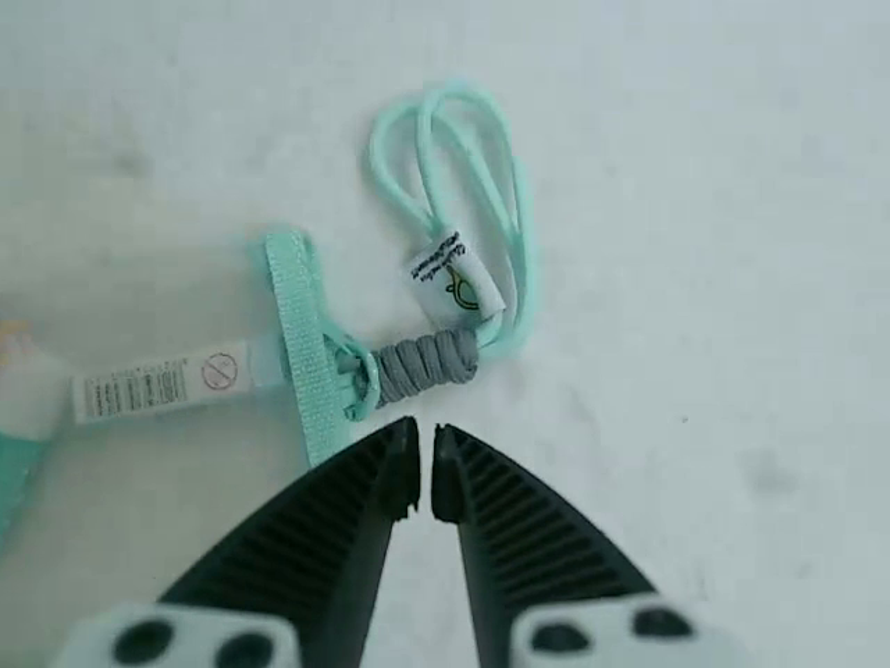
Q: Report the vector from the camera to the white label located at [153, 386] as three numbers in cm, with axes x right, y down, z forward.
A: (-9.7, 1.6, 20.0)
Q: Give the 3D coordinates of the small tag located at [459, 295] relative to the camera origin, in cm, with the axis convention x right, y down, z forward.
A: (0.0, -1.3, 21.2)
